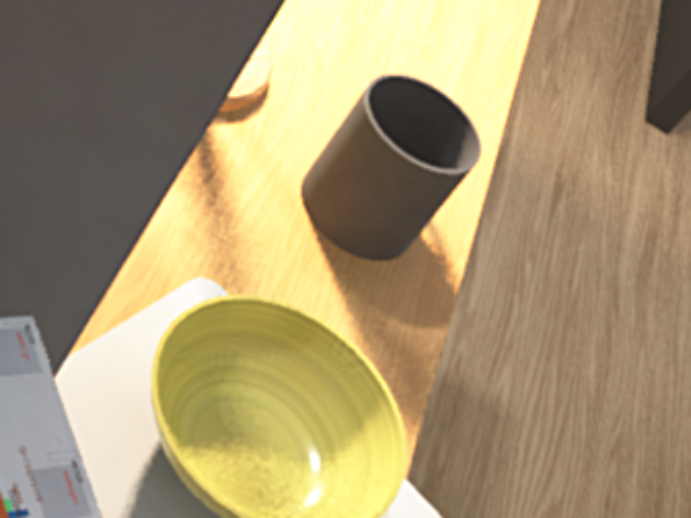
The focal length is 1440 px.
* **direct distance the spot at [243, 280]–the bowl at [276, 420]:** 4.2 inches
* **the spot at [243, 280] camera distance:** 35.4 inches
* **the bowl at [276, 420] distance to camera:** 32.8 inches
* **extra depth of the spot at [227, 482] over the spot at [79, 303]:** 5.1 inches
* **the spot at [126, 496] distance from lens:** 29.8 inches
